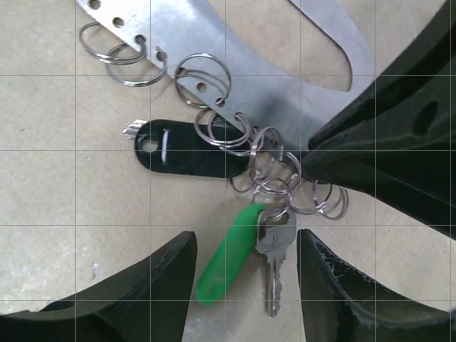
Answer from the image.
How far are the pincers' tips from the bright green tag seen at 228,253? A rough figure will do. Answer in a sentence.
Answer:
The distance separating the bright green tag seen at 228,253 from the fingertips is 10 millimetres.
